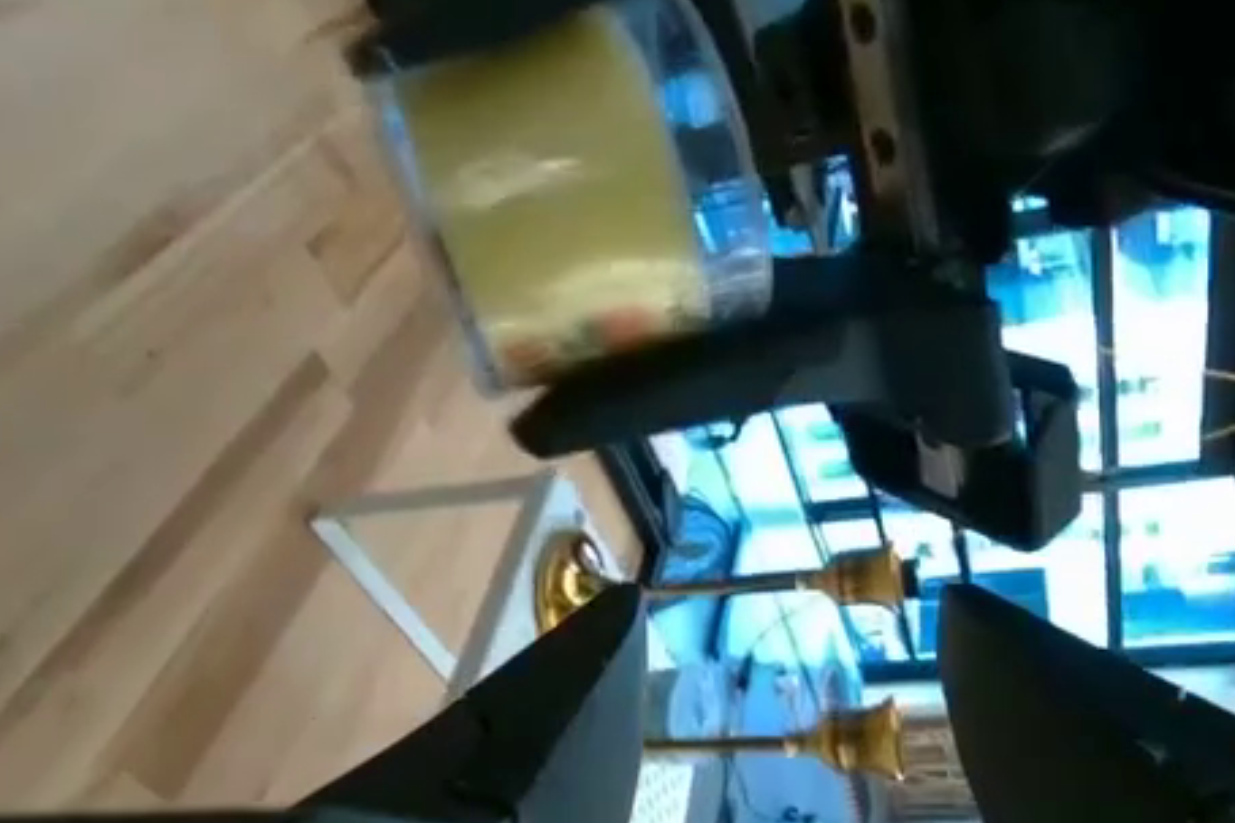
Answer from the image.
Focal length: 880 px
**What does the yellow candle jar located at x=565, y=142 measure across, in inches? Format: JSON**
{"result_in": 1.7}

